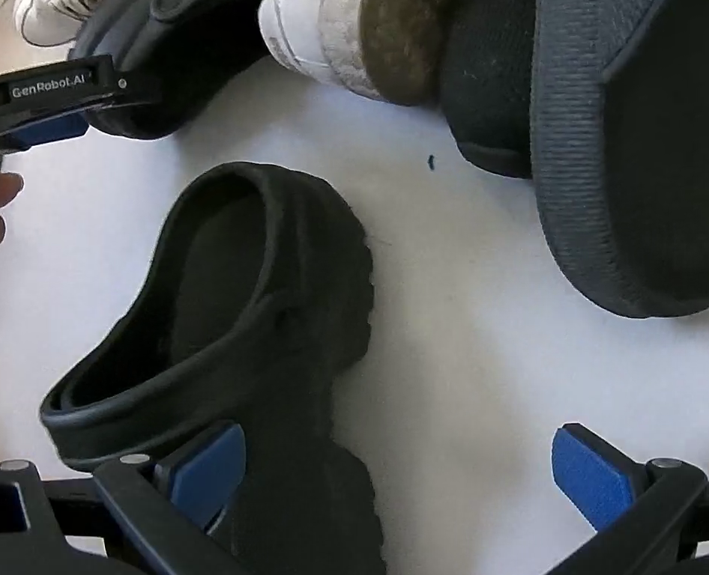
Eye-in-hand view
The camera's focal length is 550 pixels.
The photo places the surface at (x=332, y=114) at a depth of 30.8 cm.
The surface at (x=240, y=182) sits 25.0 cm from the camera.
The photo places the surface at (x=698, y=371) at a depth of 18.1 cm.
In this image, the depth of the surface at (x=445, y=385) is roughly 23.3 cm.
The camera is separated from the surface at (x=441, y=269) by 24.8 cm.
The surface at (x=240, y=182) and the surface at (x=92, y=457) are 13.7 cm apart.
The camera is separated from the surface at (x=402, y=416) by 24.0 cm.
